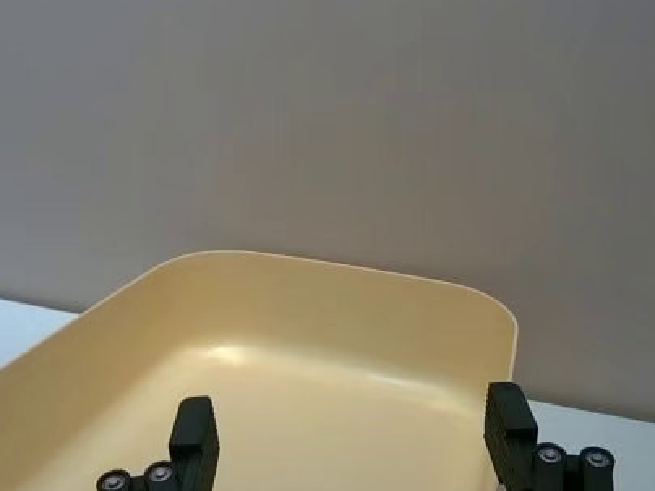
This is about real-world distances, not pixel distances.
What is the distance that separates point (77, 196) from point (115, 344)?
0.498 ft

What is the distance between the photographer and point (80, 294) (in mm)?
546

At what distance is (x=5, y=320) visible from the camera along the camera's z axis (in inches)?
21.35

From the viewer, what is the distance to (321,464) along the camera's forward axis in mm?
385

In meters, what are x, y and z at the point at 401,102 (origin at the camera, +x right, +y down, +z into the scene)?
(0.047, -0.091, 0.412)

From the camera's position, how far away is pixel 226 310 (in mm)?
480

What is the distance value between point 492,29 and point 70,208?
0.348 metres

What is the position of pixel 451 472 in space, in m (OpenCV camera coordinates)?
(0.075, 0.138, 0.378)

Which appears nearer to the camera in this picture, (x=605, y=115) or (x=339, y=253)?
(x=605, y=115)

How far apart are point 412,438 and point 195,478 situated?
0.276 m

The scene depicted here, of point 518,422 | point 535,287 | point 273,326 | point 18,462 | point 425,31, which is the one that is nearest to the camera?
point 518,422

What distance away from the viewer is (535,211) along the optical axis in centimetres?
41.0

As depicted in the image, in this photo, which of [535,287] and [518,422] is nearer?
[518,422]

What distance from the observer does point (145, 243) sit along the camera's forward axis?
0.508 metres

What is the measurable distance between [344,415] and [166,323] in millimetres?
145

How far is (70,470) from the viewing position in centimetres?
37.4

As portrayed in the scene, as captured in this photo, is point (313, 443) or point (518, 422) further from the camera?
point (313, 443)

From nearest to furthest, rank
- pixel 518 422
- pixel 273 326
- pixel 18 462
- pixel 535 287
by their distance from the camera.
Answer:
pixel 518 422 < pixel 18 462 < pixel 535 287 < pixel 273 326

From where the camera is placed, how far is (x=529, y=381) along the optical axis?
45.2 centimetres

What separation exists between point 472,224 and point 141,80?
0.829 feet

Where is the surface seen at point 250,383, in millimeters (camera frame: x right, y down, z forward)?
(-55, 99, 456)

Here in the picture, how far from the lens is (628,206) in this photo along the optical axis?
15.46 inches

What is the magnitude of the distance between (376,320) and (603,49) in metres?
0.221
